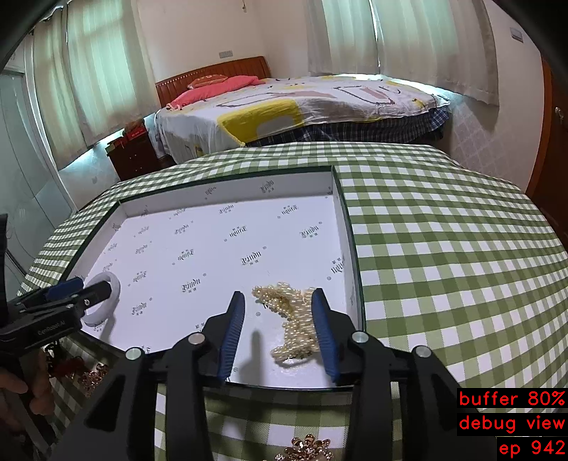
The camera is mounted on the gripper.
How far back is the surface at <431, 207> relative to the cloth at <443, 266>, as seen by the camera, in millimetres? 55 millimeters.
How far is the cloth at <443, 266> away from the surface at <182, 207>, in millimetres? 313 millimeters.
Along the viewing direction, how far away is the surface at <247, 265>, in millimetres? 186 millimeters.
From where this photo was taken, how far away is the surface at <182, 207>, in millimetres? 279 millimeters.
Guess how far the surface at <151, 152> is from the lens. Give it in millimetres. 1737 millimeters.
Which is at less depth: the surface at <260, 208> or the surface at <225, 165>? The surface at <260, 208>.
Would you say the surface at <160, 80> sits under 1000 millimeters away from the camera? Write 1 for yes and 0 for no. 0
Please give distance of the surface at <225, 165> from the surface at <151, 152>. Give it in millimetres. 1960 millimeters.
